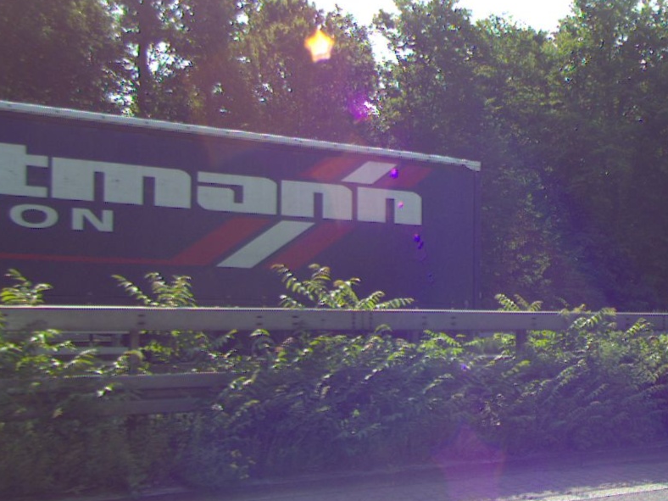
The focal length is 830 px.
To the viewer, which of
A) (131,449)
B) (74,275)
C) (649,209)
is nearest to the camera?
(131,449)

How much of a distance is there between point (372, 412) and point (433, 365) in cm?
94

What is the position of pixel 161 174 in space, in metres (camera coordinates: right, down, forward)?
(-2.68, -1.14, 13.76)

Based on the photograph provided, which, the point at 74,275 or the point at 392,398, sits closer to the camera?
the point at 392,398

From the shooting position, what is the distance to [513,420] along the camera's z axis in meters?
7.53

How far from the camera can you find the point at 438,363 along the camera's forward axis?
7810 millimetres

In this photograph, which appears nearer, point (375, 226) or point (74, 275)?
point (74, 275)

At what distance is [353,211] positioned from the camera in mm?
15087

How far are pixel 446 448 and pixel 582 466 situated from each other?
1.23 m

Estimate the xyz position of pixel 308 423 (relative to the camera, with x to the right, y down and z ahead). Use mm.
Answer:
(-196, 1335, 6709)

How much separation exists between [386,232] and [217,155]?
330 cm

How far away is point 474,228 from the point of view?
52.7 ft

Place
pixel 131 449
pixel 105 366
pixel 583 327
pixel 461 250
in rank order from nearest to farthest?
1. pixel 131 449
2. pixel 105 366
3. pixel 583 327
4. pixel 461 250

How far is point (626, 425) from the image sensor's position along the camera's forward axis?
26.0 ft

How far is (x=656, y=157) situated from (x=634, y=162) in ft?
9.35

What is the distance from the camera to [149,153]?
44.9 feet

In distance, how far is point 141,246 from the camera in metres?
13.6

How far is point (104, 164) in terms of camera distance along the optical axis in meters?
13.4

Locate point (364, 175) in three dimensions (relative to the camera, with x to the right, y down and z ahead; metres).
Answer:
(0.59, -1.29, 15.16)

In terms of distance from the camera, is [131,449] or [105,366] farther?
[105,366]

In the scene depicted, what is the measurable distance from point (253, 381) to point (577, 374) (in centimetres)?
327

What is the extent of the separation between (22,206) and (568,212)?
40.1 m

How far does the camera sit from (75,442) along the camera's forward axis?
20.2 ft
